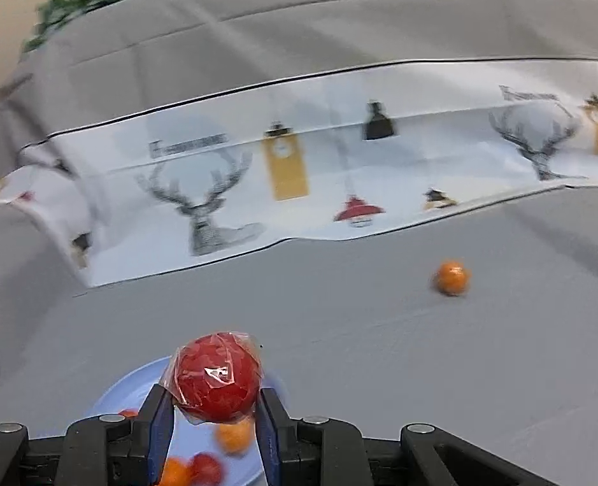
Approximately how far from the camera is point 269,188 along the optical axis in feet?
2.615

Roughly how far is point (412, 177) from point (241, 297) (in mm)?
367

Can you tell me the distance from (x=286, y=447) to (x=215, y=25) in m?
0.769

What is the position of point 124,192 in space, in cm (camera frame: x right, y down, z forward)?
(-29.0, -8.8, 76.3)

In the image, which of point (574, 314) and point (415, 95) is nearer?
point (574, 314)

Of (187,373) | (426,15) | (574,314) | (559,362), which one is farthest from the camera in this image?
(426,15)

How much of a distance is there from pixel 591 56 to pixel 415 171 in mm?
431

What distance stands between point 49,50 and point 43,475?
87.7 cm

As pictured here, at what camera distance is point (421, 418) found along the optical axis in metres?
0.407

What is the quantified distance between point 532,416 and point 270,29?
26.17 inches

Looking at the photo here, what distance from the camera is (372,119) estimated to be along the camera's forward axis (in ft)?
2.510

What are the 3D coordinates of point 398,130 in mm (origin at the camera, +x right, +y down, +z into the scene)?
(170, -186, 771)

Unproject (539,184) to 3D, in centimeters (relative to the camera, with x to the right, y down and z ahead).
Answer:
(40.3, -10.3, 71.9)

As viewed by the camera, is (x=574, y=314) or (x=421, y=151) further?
(x=421, y=151)

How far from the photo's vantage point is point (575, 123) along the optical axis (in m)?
0.747

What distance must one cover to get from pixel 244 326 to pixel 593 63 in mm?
781

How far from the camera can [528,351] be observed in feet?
1.499

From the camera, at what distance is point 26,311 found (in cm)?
53.4

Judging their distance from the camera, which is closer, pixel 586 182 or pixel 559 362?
pixel 559 362

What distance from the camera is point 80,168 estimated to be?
74.6 cm

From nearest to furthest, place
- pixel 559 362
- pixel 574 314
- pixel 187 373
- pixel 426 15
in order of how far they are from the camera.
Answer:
pixel 187 373, pixel 559 362, pixel 574 314, pixel 426 15

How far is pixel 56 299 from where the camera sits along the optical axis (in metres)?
0.611

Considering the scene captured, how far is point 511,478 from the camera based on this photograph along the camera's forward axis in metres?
0.071
